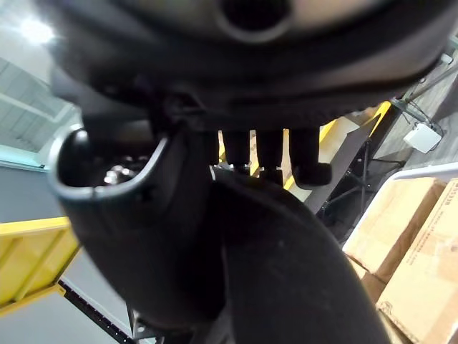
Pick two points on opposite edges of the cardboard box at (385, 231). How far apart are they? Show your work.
Actual span ≈ 20.8 cm
Endpoints: (364, 266), (417, 179)
Span in pixels = √((417 − 364)² + (266 − 179)²) = 102 px
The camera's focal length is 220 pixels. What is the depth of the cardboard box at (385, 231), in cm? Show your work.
Depth = focal length × actual span ÷ span in pixels = 220 × 20.8 ÷ 102 = 44.9 cm
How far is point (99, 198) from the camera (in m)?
0.053
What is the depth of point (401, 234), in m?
0.398
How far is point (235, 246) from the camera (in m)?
0.060
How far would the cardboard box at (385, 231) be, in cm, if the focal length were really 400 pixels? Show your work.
Depth = focal length × actual span ÷ span in pixels = 400 × 20.8 ÷ 102 = 81.6 cm
